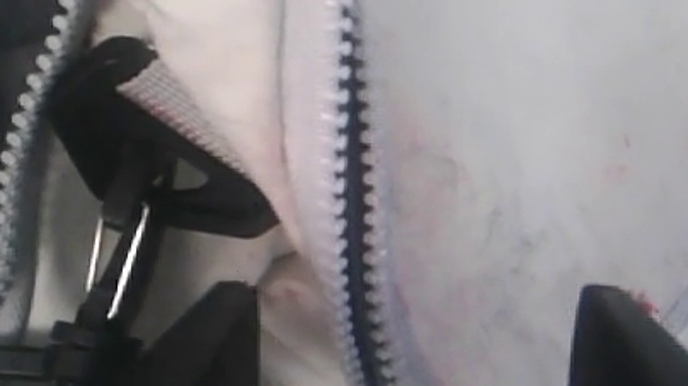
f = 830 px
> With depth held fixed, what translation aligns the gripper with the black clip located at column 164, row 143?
Left 4.2 cm, then up 1.9 cm
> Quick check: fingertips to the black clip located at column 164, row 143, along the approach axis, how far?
Approximately 2.5 cm
